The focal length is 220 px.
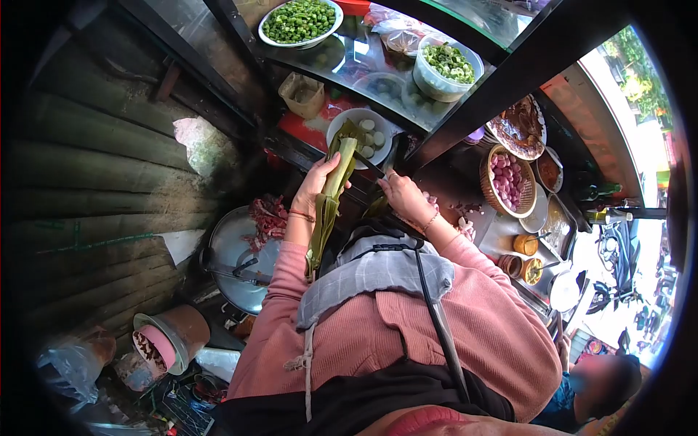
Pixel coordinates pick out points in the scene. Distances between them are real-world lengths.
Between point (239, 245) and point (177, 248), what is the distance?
0.212 metres

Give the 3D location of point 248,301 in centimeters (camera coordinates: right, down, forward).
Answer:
(-30.9, 27.4, 63.0)

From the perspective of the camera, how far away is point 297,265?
39.3cm

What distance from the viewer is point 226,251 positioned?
62.5 cm

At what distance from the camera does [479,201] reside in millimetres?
516

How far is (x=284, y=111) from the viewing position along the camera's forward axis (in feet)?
1.871

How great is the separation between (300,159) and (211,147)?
24.6 centimetres

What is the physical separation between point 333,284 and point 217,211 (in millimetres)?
626

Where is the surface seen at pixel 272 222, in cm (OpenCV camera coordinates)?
(-19.7, 1.6, 58.2)

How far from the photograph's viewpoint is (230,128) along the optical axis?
490mm

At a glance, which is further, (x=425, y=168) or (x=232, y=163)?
(x=232, y=163)

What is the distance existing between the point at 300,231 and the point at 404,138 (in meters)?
0.363

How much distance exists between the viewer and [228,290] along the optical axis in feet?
2.065

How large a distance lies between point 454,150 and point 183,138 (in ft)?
1.996

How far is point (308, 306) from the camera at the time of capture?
0.248 m

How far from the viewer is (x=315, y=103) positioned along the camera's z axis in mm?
503

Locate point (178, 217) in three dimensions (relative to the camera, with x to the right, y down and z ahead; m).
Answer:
(-0.462, 0.005, 0.496)

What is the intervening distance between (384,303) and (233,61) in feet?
1.578

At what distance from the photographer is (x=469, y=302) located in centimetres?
20.8
